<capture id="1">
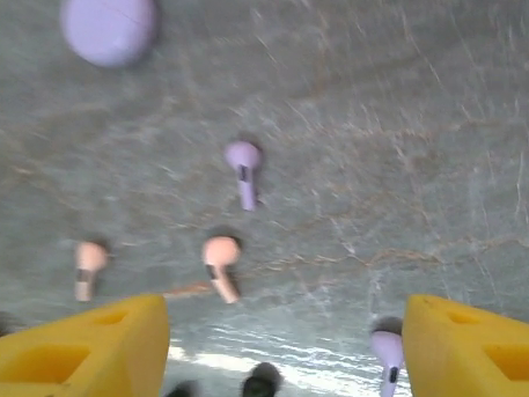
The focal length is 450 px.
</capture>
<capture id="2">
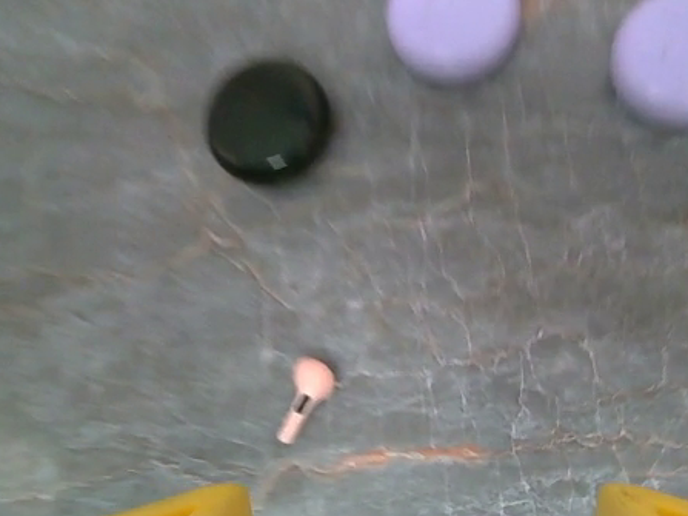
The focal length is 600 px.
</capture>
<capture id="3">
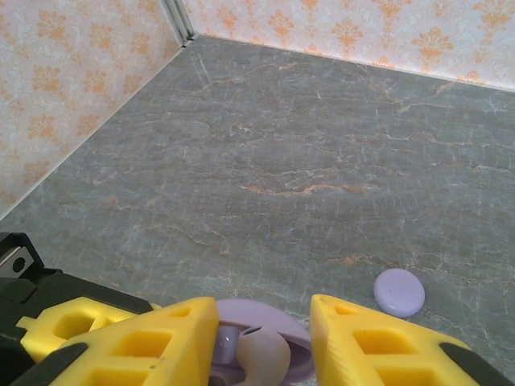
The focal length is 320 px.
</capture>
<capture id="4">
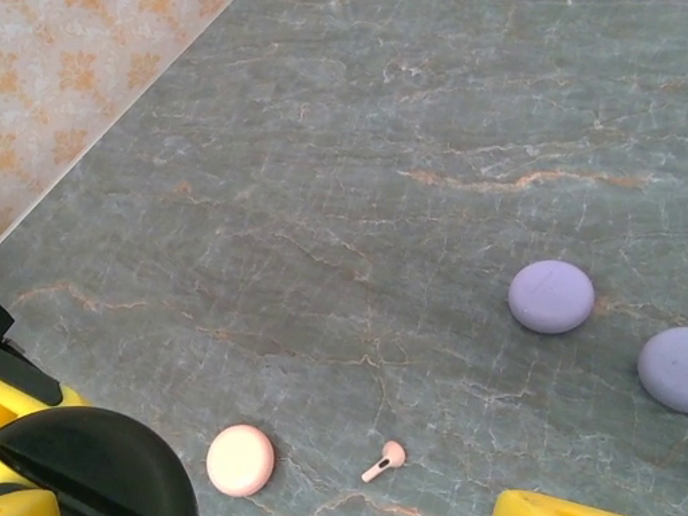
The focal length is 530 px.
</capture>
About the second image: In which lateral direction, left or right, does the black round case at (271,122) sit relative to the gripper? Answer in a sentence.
Measured against the claw, the black round case at (271,122) lies left.
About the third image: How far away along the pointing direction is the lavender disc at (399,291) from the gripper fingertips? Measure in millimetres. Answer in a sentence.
The fingertips would draw level with the lavender disc at (399,291) after a forward move of 174 mm.
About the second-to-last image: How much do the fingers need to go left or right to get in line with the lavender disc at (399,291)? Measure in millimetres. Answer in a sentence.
Measured left/right from the fingertips, the lavender disc at (399,291) sits 142 mm to the right.
